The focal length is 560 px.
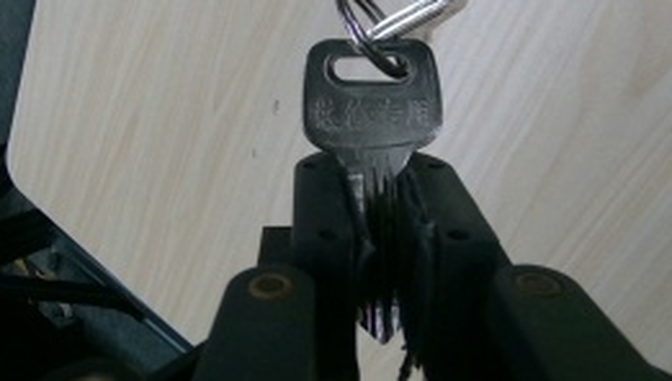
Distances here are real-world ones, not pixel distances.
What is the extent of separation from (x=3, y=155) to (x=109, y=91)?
1.034 metres

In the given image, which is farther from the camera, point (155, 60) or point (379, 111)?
point (155, 60)

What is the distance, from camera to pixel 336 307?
0.263 feet

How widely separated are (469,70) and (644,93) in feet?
0.241

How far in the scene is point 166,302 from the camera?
1.286ft

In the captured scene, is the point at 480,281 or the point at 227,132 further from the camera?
the point at 227,132

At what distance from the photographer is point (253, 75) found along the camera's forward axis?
1.028 ft

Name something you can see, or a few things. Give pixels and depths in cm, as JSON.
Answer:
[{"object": "small silver metal key", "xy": [374, 106], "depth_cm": 9.5}]

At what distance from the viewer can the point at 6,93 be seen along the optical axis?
127.8cm

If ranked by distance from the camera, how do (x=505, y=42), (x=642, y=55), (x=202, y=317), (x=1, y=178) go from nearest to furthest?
(x=642, y=55), (x=505, y=42), (x=202, y=317), (x=1, y=178)

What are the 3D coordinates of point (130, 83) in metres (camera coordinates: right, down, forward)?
(-0.134, -0.070, 0.354)

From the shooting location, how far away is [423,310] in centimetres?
8.2

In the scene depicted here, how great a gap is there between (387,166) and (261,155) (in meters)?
0.235

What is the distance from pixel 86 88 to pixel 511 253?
291 millimetres

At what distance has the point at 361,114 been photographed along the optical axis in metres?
0.095

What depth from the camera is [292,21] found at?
0.294 m

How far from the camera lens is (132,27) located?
34.2cm

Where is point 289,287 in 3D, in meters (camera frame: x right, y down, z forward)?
(-0.006, 0.012, 0.073)
